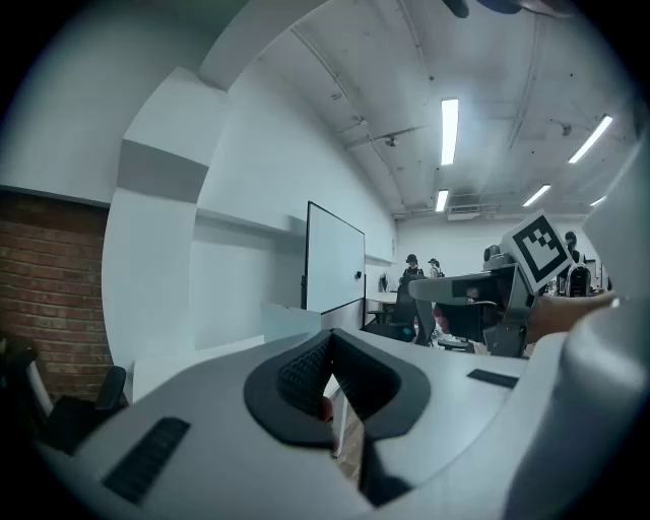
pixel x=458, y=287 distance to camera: 0.14 metres
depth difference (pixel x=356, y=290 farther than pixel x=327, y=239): 0.50 metres
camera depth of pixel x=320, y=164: 1.53 metres
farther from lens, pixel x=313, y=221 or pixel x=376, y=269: Pixel x=376, y=269
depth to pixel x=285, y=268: 1.30 metres
